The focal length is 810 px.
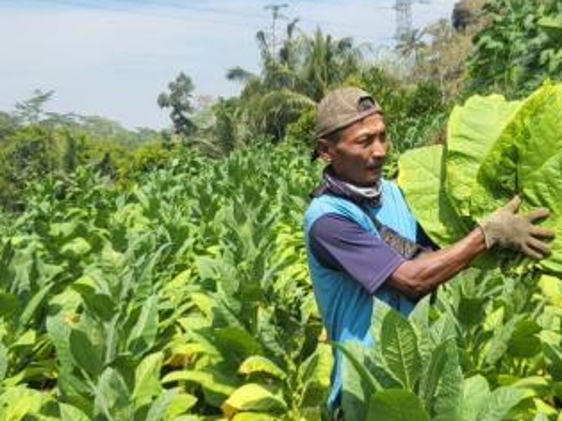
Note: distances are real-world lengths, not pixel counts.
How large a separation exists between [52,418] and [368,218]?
1385 mm

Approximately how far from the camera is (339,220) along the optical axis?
2178mm

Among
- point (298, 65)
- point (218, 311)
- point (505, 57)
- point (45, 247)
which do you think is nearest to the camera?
point (218, 311)

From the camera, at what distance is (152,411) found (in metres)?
2.23

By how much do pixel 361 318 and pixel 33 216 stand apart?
22.6 feet

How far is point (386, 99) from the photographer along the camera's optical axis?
64.9ft

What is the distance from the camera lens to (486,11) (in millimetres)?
10469

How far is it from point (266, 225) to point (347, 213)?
10.2 ft

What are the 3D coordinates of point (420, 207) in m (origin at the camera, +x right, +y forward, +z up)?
(0.35, 2.01, 0.01)

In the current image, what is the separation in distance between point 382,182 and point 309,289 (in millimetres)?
2750

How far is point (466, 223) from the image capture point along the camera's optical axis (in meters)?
1.93

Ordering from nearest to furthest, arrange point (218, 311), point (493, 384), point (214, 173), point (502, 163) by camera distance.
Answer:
point (502, 163) < point (493, 384) < point (218, 311) < point (214, 173)

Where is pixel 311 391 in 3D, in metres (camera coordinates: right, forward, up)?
(0.12, 3.28, -0.73)

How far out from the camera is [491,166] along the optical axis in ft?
5.78

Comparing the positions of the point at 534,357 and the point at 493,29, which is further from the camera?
the point at 493,29

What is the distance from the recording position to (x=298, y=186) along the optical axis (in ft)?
27.3

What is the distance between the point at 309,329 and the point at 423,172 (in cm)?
155

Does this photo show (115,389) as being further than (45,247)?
No

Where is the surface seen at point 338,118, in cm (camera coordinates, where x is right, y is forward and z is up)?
(16, 220, 25)

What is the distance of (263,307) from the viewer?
3766 mm

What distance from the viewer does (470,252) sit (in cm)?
180

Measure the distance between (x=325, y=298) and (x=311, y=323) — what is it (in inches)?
44.1

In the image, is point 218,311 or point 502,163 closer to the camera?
point 502,163
